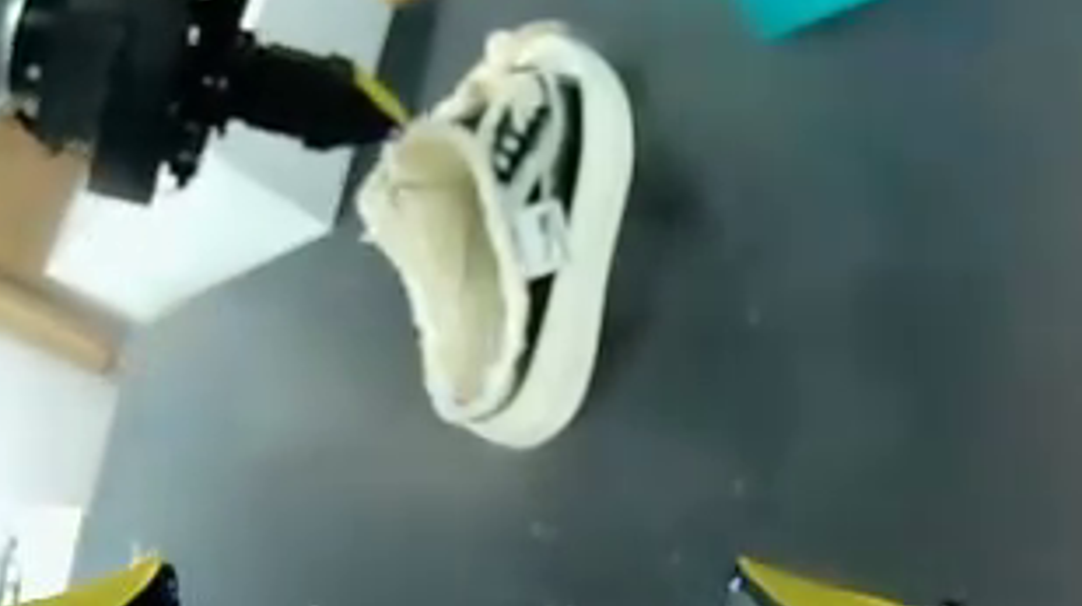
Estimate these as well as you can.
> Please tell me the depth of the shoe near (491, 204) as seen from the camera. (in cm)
34 cm
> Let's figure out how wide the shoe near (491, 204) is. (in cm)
14 cm
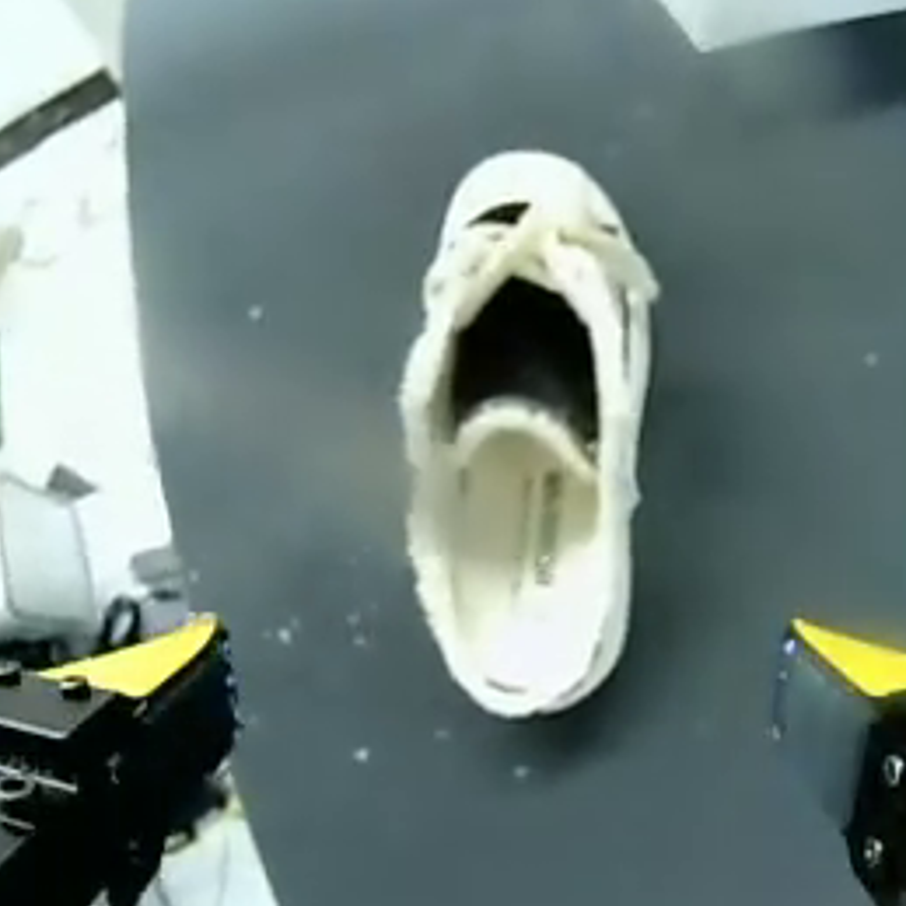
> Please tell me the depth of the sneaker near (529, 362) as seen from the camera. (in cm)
29 cm
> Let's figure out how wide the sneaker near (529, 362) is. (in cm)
9 cm
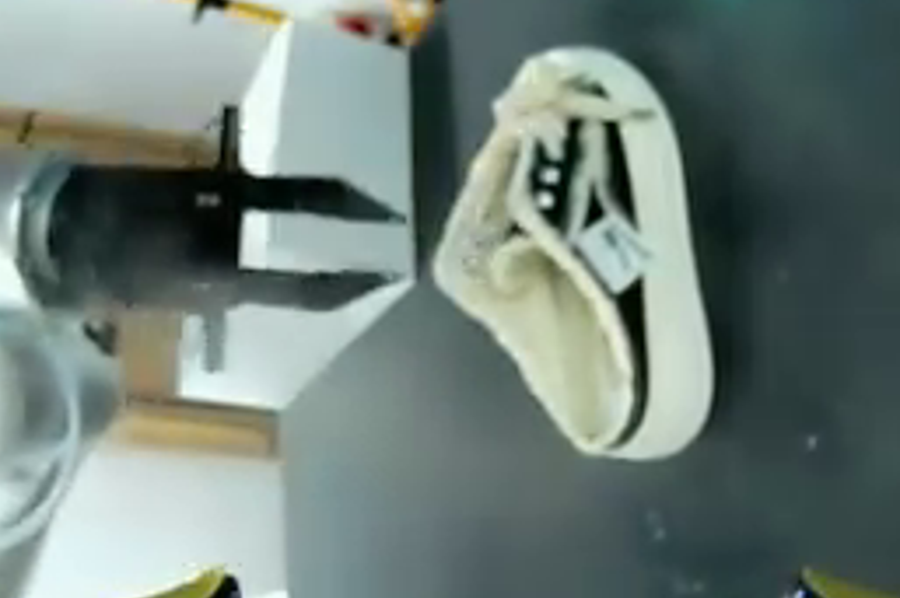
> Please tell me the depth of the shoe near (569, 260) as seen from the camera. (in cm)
34 cm
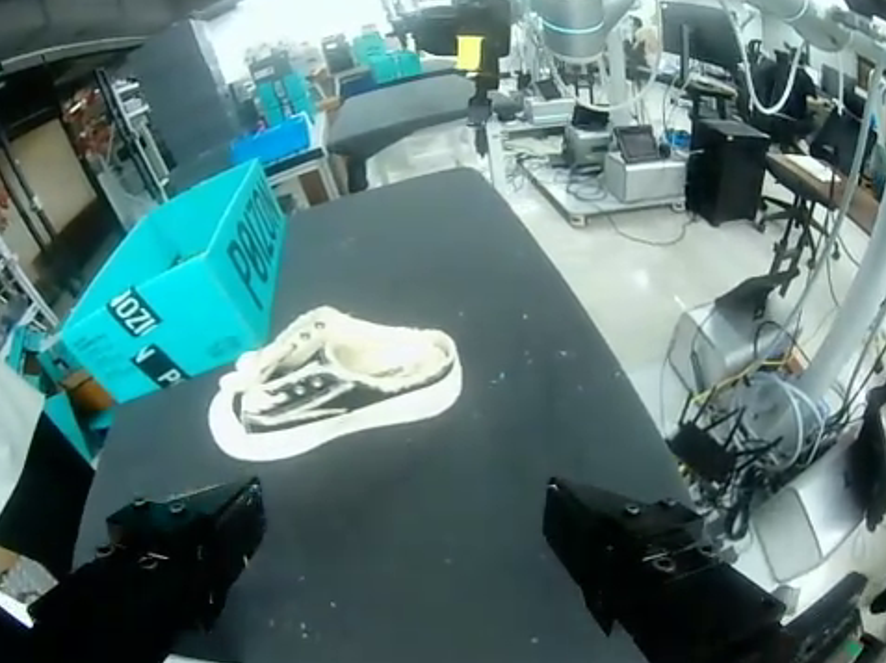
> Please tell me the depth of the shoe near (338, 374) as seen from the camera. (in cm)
31 cm
